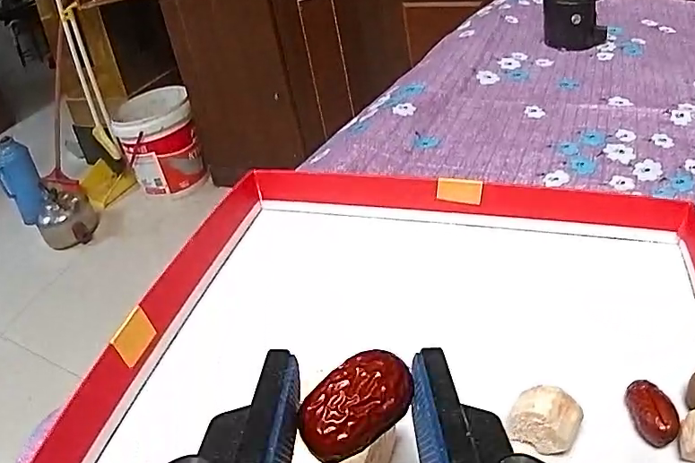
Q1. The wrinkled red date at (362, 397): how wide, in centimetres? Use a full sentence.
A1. The width across the wrinkled red date at (362, 397) works out to 1.7 cm.

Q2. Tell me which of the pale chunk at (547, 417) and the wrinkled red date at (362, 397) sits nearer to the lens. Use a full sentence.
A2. For the pale chunk at (547, 417) versus the wrinkled red date at (362, 397), closer to the camera is the wrinkled red date.

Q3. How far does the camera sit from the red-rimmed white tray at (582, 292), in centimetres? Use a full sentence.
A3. The camera is separated from the red-rimmed white tray at (582, 292) by 25.0 cm.

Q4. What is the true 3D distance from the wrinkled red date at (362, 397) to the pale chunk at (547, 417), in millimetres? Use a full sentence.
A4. The vector from the wrinkled red date at (362, 397) to the pale chunk at (547, 417) has a length of 95 mm.

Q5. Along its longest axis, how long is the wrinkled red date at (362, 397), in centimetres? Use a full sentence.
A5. Physically, the wrinkled red date at (362, 397) is about 2.7 cm in length.

